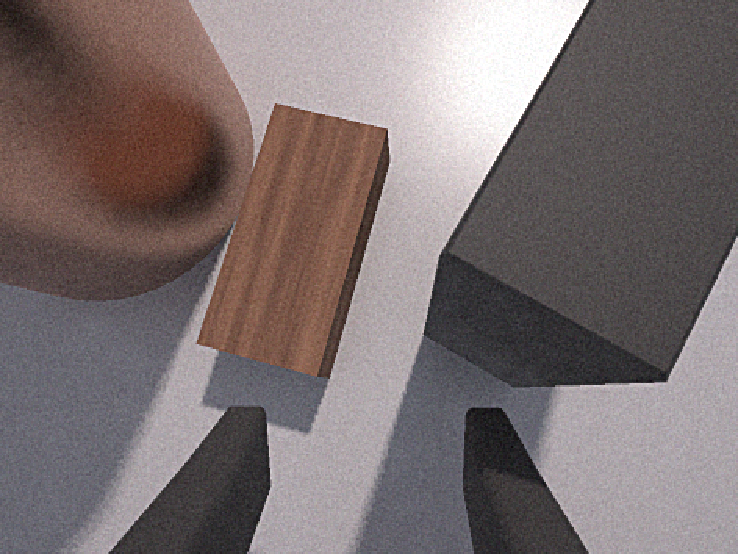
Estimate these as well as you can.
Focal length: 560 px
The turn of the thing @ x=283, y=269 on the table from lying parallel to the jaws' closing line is 76 deg.
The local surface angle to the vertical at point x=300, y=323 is 90 deg.
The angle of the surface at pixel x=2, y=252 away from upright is 1 deg.
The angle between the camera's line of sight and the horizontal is 78 deg.
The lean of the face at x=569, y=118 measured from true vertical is 90 deg.
